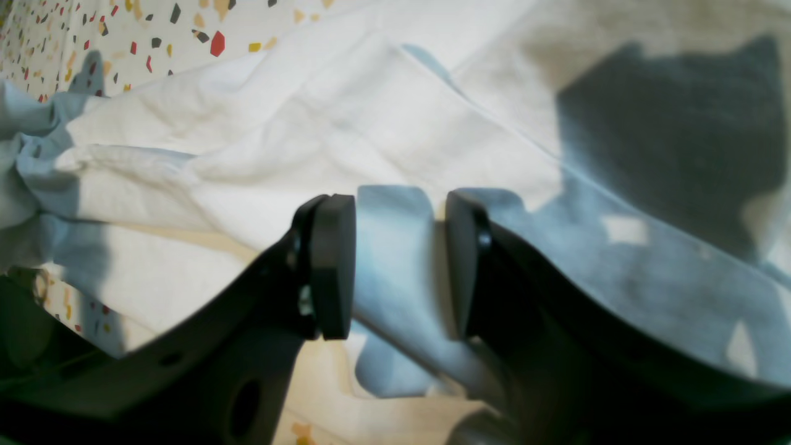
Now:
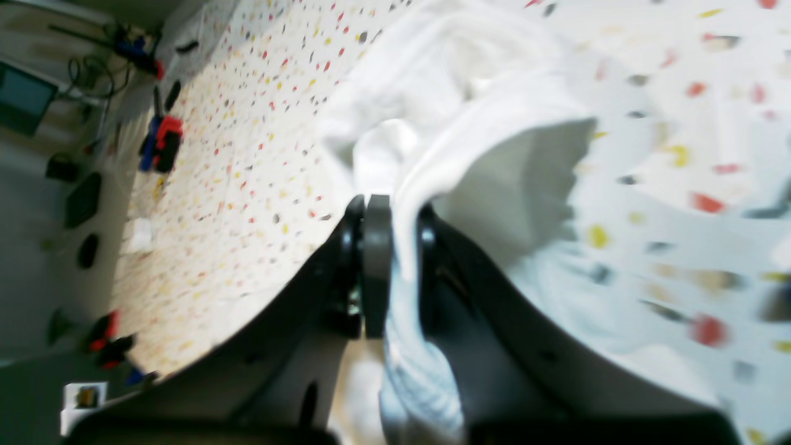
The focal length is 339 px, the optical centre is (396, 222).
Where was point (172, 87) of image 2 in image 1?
out of view
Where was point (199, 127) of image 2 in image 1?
out of view
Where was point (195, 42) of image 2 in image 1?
out of view
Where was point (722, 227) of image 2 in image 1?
out of view
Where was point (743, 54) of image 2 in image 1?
out of view
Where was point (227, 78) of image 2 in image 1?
out of view
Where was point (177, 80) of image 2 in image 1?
out of view
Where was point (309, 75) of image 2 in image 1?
out of view
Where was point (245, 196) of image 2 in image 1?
out of view
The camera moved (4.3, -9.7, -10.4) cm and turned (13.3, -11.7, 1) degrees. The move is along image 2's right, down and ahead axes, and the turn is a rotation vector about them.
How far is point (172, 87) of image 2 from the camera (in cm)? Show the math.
Same point in image 1: out of view, so can't triangulate
Depth ≈ 63.1 cm
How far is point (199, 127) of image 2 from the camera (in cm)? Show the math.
Same point in image 1: out of view, so can't triangulate
Depth ≈ 52.0 cm
